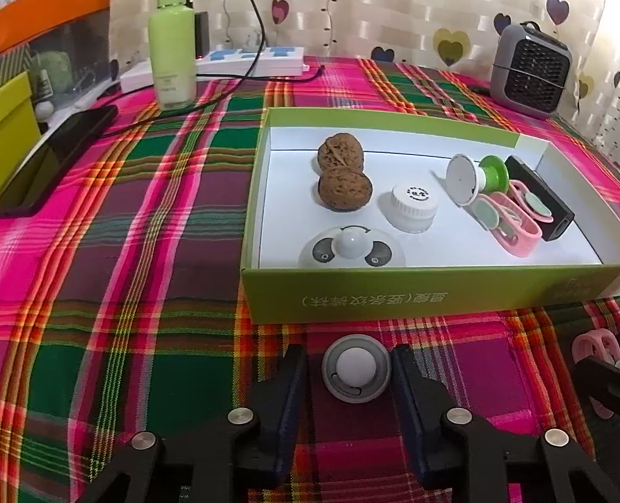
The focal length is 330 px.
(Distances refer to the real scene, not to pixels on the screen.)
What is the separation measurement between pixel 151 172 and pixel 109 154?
0.066 metres

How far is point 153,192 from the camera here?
20.1 centimetres

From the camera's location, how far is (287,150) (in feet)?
0.752

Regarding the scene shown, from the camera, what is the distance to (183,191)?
20.0cm

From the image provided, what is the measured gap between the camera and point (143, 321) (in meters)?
0.135

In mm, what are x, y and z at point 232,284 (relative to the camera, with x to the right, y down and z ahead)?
(-37, 15, 150)

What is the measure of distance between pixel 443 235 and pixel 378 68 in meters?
0.359

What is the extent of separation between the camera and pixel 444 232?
7.00 inches

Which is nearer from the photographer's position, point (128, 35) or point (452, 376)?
point (452, 376)

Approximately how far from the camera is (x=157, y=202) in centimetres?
19.5

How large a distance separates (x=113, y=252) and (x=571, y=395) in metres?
0.252

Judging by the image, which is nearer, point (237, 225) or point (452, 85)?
point (237, 225)

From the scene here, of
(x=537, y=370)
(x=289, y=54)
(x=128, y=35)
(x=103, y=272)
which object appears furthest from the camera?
(x=128, y=35)

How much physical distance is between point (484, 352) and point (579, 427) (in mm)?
65

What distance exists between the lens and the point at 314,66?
407mm

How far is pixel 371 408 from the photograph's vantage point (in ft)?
0.367

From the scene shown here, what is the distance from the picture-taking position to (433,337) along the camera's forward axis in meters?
0.133

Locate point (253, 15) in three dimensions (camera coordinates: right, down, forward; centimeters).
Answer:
(-10.6, -39.1, 43.5)

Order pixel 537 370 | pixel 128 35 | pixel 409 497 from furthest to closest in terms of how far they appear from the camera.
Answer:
pixel 128 35, pixel 537 370, pixel 409 497

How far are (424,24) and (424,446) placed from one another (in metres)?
0.605

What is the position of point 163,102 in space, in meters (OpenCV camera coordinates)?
(-0.155, -0.154, 0.290)

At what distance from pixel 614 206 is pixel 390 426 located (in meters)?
0.329

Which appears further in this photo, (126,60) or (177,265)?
(126,60)
